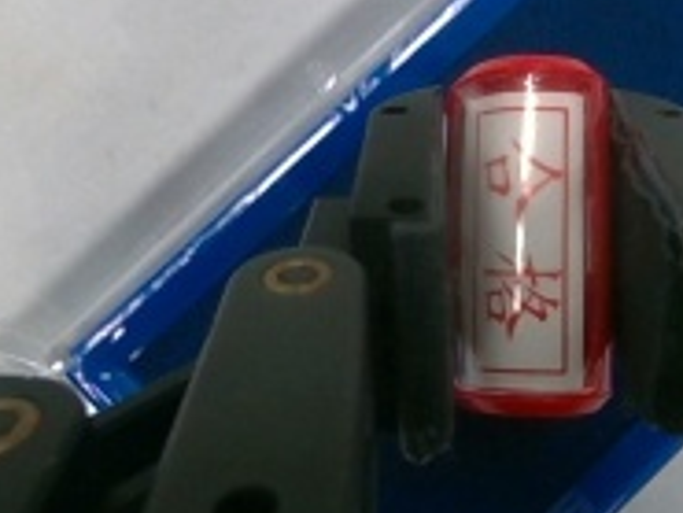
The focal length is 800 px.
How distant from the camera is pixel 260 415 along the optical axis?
0.212ft

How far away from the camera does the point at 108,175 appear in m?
0.16

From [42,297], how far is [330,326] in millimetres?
104

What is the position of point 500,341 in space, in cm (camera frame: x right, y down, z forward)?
(1.9, 1.0, 9.6)

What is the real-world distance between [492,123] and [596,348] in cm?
3.1

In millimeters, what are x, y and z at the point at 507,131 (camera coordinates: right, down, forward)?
(20, -15, 95)

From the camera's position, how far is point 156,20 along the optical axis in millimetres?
163

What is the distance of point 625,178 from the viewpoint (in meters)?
0.09

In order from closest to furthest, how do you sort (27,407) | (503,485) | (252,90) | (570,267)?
(27,407)
(570,267)
(503,485)
(252,90)

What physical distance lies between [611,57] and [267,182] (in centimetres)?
6.3

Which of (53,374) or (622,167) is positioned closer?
(622,167)

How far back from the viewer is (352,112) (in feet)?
0.45

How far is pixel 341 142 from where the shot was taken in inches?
5.47

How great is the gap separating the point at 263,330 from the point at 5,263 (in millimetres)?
106

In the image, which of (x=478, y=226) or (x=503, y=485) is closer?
(x=478, y=226)

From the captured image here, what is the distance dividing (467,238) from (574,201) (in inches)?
0.55

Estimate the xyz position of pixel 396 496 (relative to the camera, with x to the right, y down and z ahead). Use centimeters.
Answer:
(1.0, 4.0, 13.5)

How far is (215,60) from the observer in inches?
6.31

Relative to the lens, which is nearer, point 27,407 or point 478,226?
point 27,407

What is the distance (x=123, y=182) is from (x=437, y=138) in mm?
81

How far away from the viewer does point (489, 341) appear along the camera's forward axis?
9.6 cm

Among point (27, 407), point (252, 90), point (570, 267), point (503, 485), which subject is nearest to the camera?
point (27, 407)

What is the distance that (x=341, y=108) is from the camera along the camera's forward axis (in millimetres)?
138
